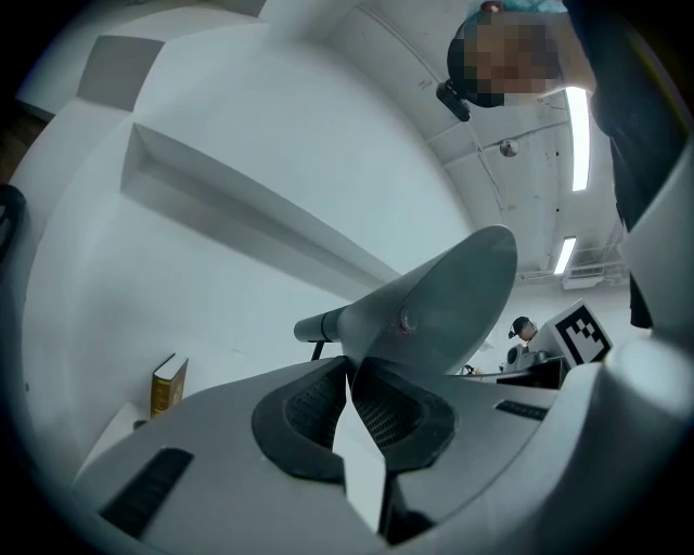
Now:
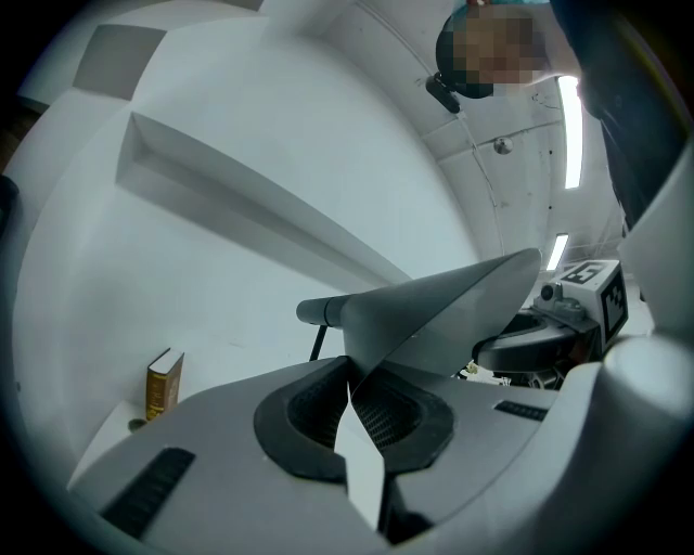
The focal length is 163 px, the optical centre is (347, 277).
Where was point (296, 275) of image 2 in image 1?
[298, 283]
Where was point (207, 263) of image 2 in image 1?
[210, 272]
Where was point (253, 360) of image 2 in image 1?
[254, 366]
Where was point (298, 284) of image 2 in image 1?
[300, 292]
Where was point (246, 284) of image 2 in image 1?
[248, 292]
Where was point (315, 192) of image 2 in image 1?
[316, 201]
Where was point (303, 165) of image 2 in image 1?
[304, 173]
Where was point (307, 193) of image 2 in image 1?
[308, 202]
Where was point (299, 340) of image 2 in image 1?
[301, 347]
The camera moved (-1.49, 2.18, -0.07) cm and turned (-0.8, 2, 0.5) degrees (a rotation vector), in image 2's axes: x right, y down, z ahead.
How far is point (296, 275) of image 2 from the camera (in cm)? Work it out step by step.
Same point in image 1: (298, 283)
Lens distortion: small
With the camera's turn undone = (298, 283) rotated by (0.8, -2, -0.5) degrees = (292, 281)
Disparity in y = 281 - 275 = 6 px, too small to triangulate
Estimated depth ≈ 57.0 cm
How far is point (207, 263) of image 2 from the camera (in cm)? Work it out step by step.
Same point in image 1: (210, 272)
Lens distortion: too large to triangulate
Estimated depth ≈ 38.6 cm
